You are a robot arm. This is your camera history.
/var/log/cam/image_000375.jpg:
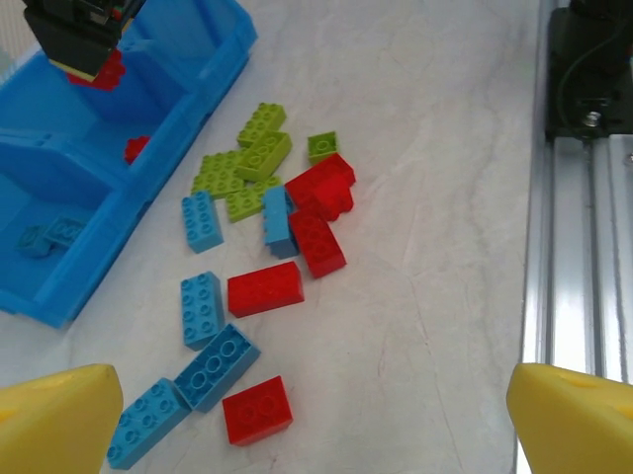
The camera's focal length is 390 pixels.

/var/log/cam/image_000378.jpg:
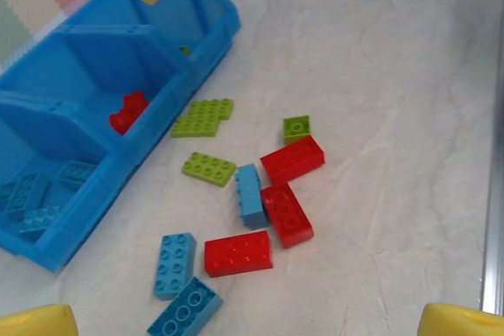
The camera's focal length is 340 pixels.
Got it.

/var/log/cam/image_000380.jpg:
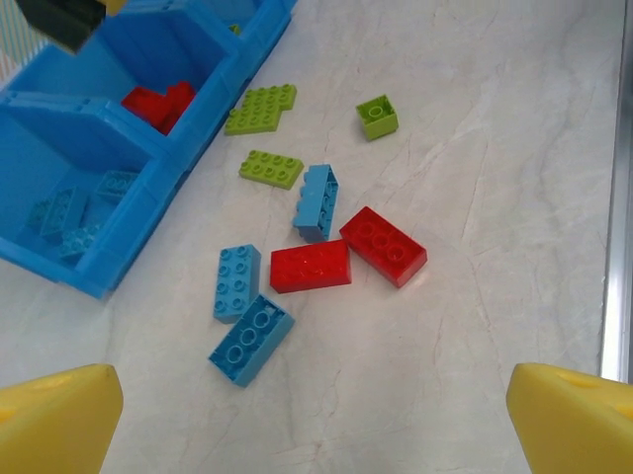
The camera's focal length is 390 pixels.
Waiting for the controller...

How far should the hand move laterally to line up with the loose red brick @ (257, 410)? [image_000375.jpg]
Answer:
Left by 3.8 cm.
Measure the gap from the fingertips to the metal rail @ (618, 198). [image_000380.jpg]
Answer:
30.1 cm.
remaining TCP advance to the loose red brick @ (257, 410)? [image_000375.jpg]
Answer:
12.6 cm.
